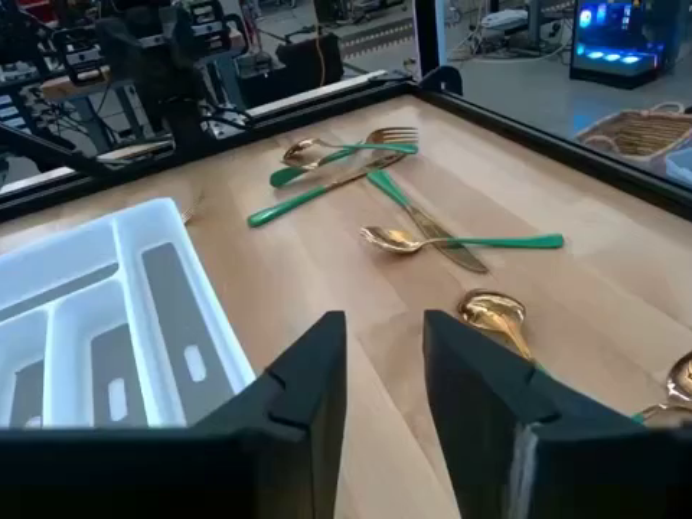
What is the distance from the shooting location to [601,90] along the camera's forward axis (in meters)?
3.114

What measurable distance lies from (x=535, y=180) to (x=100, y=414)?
44.4 cm

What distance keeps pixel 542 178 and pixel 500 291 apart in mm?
188

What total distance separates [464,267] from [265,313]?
0.170 meters

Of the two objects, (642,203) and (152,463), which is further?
(642,203)

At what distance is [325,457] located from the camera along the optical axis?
70mm

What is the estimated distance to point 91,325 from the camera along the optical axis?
0.403m

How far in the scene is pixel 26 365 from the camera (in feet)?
1.260

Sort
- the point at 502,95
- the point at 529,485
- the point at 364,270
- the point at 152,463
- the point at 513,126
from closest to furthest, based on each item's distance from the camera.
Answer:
the point at 152,463
the point at 529,485
the point at 364,270
the point at 513,126
the point at 502,95

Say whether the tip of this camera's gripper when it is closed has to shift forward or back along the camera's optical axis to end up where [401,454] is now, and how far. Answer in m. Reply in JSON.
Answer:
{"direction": "forward", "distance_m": 0.158}

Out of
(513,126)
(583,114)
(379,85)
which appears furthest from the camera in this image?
(583,114)

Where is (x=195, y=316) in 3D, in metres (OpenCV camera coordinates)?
(-0.128, 0.048, 0.400)

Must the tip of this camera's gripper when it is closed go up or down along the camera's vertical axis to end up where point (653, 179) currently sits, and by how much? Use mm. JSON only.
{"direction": "up", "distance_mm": 90}

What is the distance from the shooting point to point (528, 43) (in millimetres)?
4104

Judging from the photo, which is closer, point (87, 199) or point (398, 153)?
point (398, 153)

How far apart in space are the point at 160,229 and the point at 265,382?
483 mm

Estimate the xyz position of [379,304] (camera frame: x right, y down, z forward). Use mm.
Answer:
(27, 36, 377)

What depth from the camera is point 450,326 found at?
0.315ft

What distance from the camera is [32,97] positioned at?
184.4 centimetres

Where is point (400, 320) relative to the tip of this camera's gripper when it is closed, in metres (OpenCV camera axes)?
(0.031, 0.028, 0.247)

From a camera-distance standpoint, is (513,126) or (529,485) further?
(513,126)

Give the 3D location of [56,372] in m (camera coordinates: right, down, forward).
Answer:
(-0.198, 0.077, 0.319)

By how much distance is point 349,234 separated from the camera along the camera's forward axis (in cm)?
47.3

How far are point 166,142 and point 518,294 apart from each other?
62.6 centimetres

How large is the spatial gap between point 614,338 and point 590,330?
0.015m

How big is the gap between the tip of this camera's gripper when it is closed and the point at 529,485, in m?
0.052

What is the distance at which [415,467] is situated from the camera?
260 mm
